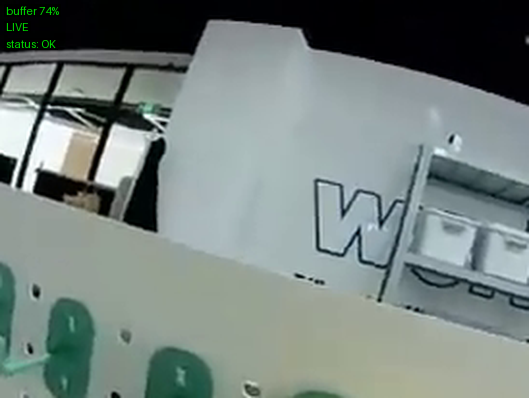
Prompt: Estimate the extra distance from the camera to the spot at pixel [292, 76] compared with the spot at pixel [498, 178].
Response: 0.81m.

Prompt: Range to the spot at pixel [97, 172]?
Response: 3.68m.

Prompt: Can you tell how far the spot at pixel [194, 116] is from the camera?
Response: 2.80m.

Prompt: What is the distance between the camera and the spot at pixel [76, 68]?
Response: 3.99m.

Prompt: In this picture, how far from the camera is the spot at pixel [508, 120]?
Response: 2.44m.

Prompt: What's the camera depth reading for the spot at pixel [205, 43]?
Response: 2.92m.

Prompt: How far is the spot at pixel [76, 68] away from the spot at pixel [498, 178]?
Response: 4.12m.

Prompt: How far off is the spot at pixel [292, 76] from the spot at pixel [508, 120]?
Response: 1.54m.

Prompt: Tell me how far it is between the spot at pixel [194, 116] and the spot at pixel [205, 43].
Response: 0.62m.

